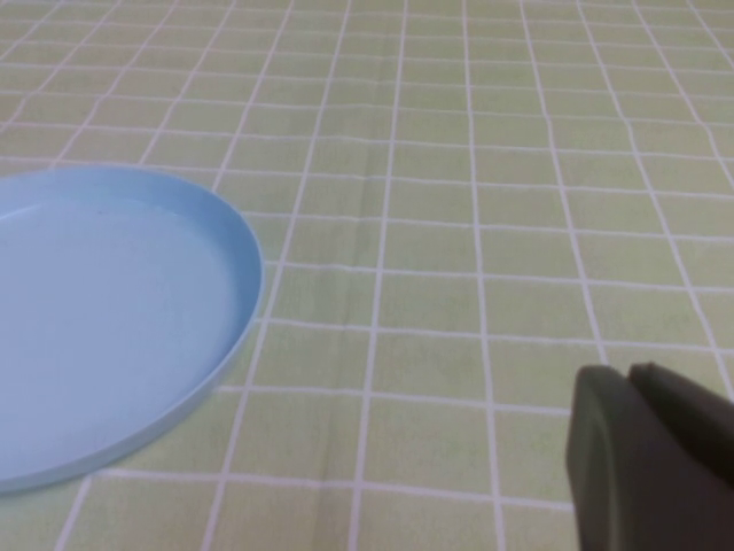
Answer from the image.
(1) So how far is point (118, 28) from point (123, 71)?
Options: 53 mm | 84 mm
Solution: 84 mm
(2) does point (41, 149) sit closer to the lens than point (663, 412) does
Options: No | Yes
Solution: No
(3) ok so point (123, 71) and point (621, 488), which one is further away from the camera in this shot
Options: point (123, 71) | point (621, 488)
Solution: point (123, 71)
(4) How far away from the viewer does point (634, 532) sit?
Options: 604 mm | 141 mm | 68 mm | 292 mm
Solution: 68 mm
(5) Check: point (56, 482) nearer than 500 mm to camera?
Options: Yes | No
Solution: Yes
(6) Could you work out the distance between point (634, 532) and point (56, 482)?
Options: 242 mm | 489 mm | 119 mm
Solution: 242 mm
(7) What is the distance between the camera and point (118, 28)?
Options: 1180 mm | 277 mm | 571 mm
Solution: 571 mm
